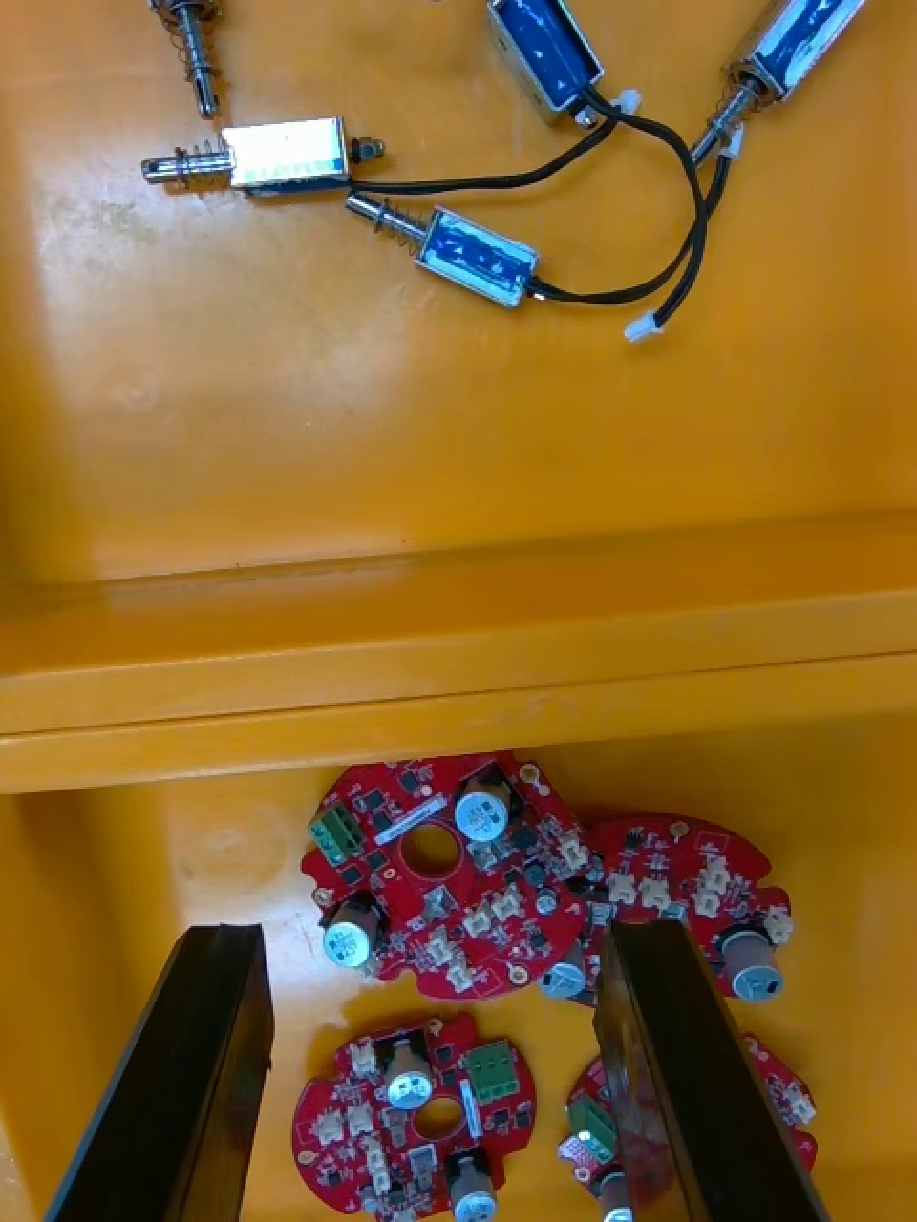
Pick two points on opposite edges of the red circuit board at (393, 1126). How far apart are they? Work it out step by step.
Physical span ≈ 9.0 cm
Opposite edges: (297, 1159), (531, 1081)
Span in pixels = √((531 − 297)² + (1159 − 1081)²) = 247 px
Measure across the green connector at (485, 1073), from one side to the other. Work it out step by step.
Physical span ≈ 1.6 cm
Opposite edges: (470, 1077), (513, 1067)
Span in pixels = √((513 − 470)² + (1077 − 1067)²) = 44 px
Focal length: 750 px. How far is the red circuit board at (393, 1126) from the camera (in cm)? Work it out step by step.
Distance = focal length × physical span / span in pixels = 750 × 9.0 / 247 = 27.3 cm
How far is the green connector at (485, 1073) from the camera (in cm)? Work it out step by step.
Distance = focal length × physical span / span in pixels = 750 × 1.6 / 44 = 27.3 cm
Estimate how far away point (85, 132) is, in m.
0.197
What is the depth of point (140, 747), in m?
0.175
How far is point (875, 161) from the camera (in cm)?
20.2
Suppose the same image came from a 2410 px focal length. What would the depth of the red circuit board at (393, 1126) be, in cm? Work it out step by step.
Distance = focal length × physical span / span in pixels = 2410 × 9.0 / 247 = 87.8 cm
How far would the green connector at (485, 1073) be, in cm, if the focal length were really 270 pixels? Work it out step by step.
Distance = focal length × physical span / span in pixels = 270 × 1.6 / 44 = 9.8 cm
